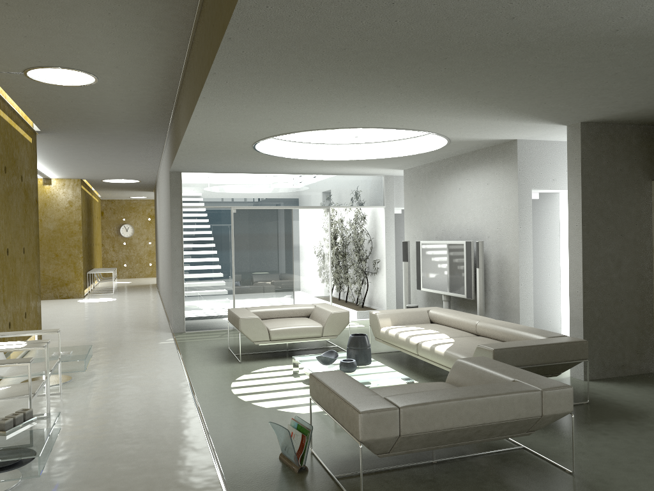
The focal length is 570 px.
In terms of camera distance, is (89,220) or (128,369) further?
(89,220)

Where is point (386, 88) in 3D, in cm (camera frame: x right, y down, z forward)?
(46, -122, 440)

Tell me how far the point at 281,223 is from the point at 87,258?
960 centimetres

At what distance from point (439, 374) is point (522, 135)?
115 inches

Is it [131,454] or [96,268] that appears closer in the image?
[131,454]

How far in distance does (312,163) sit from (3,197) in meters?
4.25

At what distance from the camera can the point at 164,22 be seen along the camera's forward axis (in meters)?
4.55

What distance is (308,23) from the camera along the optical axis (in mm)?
3041

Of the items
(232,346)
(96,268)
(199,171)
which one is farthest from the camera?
(96,268)

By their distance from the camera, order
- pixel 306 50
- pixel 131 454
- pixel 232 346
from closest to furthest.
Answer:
pixel 306 50, pixel 131 454, pixel 232 346

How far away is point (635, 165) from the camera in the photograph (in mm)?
6126

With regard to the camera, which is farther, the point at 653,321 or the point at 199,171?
the point at 199,171

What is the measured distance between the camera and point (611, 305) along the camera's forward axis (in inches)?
238

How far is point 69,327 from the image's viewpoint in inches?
410

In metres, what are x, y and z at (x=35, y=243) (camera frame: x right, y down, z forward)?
(-4.50, -0.03, 8.74)

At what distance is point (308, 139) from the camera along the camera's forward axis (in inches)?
323

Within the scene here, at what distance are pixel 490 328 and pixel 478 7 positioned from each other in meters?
3.99

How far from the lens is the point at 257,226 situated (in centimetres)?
988

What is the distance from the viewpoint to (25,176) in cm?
808

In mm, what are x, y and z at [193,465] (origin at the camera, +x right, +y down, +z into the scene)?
(-922, 1517, 3904)

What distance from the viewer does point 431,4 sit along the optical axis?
2.82 m

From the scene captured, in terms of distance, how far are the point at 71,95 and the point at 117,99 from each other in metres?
0.51

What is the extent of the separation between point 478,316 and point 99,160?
9.03 meters
